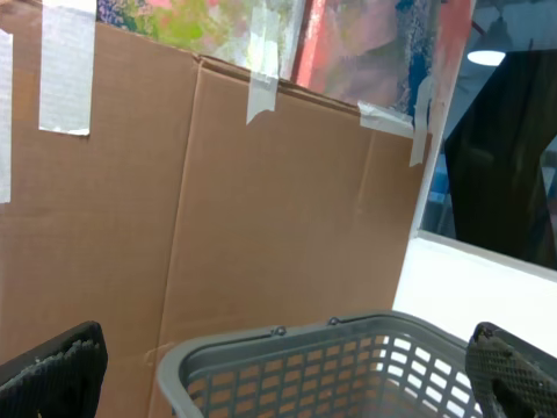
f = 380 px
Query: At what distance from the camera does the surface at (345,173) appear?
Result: 27.4 in.
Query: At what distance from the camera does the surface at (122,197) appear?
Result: 18.3 in.
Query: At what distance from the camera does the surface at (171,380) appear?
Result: 13.9 in.
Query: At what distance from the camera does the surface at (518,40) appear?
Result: 30.0 in.
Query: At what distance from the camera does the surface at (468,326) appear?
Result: 31.4 in.
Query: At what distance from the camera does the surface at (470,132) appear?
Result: 32.7 in.
